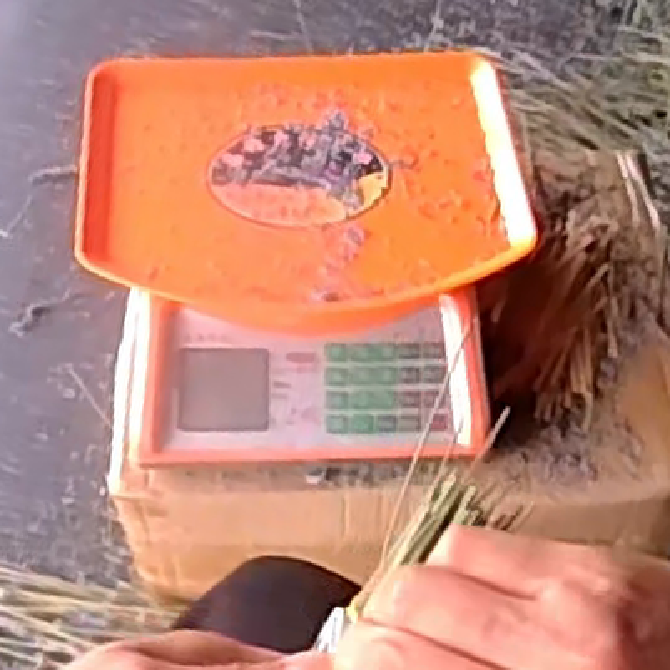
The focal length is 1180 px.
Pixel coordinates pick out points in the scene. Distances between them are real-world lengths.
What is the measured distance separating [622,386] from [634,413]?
2.1 centimetres

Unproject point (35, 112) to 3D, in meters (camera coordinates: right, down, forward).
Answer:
(-0.304, -0.226, 1.174)

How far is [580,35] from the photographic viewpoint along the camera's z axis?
4.143ft

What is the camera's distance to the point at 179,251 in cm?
74.8

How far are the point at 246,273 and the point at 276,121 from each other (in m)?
0.135

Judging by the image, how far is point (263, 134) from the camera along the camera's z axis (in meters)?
0.808

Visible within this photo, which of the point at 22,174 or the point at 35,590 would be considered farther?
the point at 22,174

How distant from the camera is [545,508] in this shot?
780mm

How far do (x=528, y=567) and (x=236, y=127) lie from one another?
56.7cm

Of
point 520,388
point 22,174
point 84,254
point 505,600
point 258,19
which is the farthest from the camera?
point 258,19

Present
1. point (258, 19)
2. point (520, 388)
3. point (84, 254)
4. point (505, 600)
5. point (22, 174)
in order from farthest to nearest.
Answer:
point (258, 19), point (22, 174), point (520, 388), point (84, 254), point (505, 600)

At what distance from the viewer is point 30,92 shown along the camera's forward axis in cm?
118.8

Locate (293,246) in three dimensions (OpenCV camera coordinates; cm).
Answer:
(-2.7, -5.7, 75.3)

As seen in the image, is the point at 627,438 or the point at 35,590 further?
the point at 35,590

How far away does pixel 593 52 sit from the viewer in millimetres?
1247

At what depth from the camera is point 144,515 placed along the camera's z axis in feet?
2.630

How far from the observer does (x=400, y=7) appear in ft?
4.261

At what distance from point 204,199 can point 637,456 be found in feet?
1.102

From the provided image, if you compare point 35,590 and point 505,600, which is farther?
point 35,590

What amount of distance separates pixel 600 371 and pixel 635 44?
54.5 centimetres

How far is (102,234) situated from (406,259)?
7.75 inches

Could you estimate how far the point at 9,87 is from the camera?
119.3 centimetres

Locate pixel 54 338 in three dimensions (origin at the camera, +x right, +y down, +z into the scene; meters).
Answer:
(-0.250, 0.003, 1.043)
